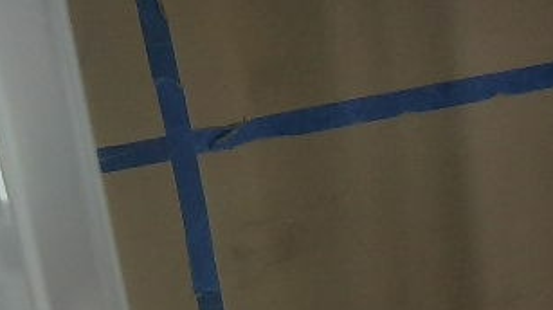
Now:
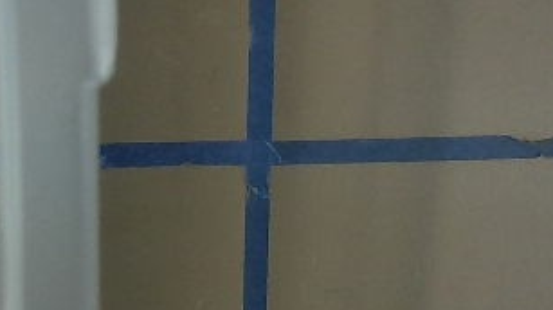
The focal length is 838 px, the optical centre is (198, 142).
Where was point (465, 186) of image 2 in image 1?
out of view
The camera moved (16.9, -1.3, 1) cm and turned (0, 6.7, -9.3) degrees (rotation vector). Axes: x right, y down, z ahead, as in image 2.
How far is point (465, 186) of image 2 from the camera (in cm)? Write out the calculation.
In image 1: out of view, so can't triangulate
Depth by eye: about 34.2 cm
